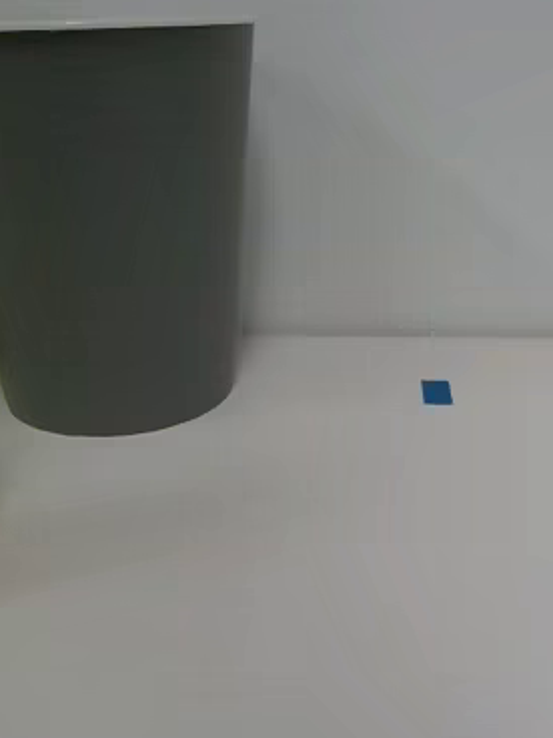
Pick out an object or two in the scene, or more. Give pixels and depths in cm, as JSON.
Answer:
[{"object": "gray bin", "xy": [95, 225], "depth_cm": 42.5}]

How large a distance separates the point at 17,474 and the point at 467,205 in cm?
37.7

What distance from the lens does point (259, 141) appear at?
0.586m

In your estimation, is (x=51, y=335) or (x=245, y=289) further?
(x=245, y=289)

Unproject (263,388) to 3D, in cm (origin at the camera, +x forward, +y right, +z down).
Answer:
(54.9, -0.9, 1.4)

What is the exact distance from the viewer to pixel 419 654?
31.1cm

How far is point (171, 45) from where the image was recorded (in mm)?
397

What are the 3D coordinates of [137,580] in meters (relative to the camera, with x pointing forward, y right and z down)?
(0.354, -0.064, 0.097)

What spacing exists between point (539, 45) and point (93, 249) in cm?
34.2

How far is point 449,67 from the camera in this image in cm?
56.0

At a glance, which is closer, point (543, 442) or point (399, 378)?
point (543, 442)

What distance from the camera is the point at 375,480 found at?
436 mm

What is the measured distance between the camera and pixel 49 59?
0.379 meters

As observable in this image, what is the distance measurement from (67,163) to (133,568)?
0.676 ft

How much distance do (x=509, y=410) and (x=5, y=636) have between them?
342mm

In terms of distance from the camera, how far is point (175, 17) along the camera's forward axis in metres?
0.551

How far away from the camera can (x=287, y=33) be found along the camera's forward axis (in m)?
0.554

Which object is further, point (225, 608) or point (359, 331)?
point (359, 331)
